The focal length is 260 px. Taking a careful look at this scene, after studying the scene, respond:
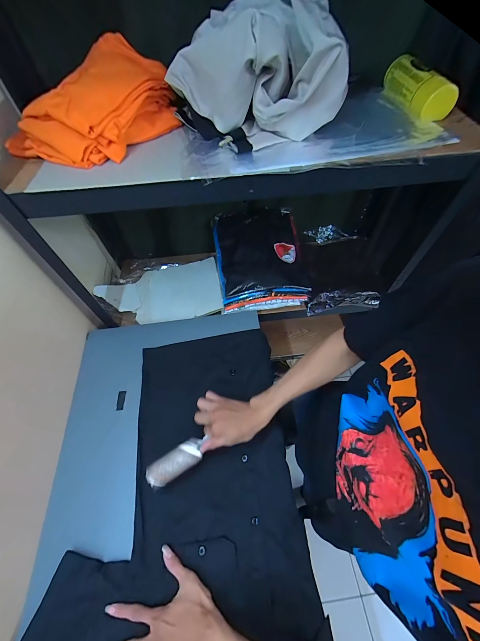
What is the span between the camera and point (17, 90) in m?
0.521

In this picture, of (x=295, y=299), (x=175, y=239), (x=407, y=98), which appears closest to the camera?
(x=407, y=98)

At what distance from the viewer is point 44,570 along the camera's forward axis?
1.616 feet

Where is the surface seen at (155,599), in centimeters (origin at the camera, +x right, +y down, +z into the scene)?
(-15.0, 49.2, 45.5)

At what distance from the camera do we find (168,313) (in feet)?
2.705

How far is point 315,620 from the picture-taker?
44.4cm

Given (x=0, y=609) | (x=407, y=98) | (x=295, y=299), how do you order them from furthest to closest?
(x=295, y=299), (x=407, y=98), (x=0, y=609)

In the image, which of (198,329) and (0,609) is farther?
(198,329)

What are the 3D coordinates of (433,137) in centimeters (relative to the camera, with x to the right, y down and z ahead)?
(34.7, -33.0, 46.0)

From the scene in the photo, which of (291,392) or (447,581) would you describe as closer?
(447,581)

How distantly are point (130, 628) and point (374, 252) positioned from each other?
47.36 inches

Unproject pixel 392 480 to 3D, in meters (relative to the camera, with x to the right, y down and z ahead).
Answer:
(0.189, 0.198, 0.319)

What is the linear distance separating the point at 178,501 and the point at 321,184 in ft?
2.214

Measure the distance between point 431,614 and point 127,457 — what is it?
57.2 cm

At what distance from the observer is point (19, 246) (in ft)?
1.731

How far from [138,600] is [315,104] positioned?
907 millimetres

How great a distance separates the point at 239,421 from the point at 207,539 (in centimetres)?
23.0

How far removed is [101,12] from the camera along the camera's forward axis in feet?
1.544

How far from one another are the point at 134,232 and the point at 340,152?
71.5cm

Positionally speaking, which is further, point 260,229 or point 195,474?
point 260,229

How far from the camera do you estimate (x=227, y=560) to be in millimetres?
484

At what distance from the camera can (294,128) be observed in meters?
0.456

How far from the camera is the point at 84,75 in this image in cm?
43.2
